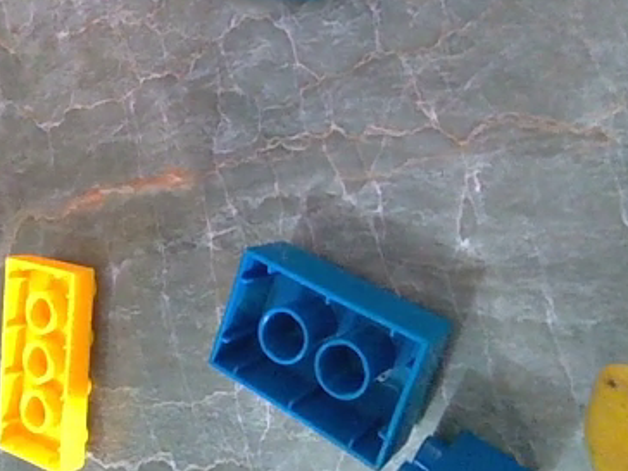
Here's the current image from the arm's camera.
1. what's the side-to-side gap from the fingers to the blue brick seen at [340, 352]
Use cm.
2 centimeters right
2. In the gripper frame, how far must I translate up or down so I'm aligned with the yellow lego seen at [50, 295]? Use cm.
6 centimeters down
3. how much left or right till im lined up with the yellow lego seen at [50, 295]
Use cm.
6 centimeters left
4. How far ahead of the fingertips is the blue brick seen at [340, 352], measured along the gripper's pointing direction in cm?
5 centimeters
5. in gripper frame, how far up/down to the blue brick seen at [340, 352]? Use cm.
4 centimeters down
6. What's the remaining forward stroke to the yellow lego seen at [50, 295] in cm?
10 centimeters
